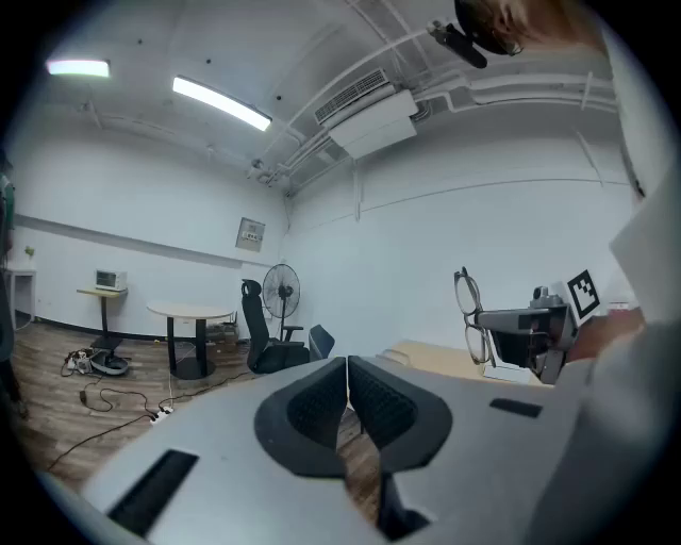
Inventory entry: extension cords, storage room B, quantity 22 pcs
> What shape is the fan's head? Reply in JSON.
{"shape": "round"}
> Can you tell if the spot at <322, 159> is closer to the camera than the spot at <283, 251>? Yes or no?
yes
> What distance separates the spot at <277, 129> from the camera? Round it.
From the look of it, the spot at <277, 129> is 1.8 m from the camera.
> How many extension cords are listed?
The entry lists 22 pcs of extension cords.
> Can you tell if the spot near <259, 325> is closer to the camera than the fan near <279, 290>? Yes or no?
yes
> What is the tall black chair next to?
a standing fan
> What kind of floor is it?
The floor looks like brown wood planks.
